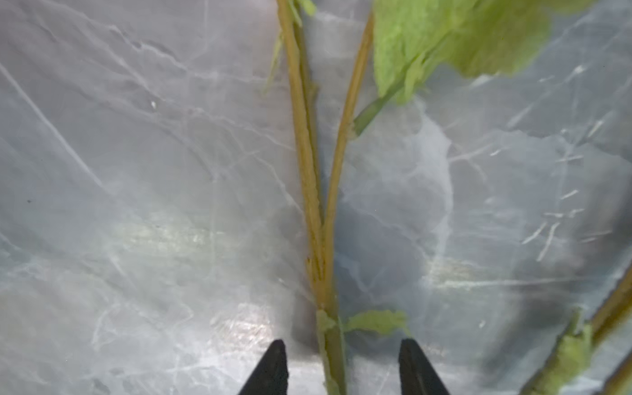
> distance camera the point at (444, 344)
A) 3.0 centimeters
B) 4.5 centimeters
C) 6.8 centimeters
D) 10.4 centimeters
D
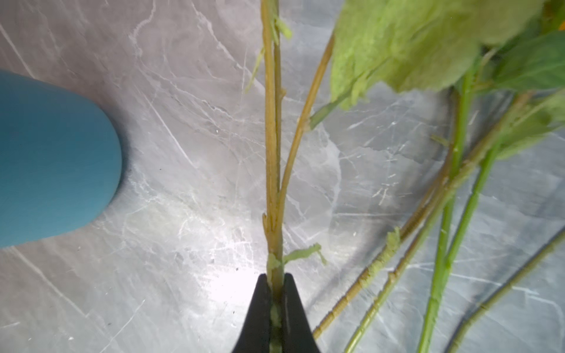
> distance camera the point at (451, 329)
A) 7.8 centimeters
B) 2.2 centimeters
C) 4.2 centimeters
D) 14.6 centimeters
D
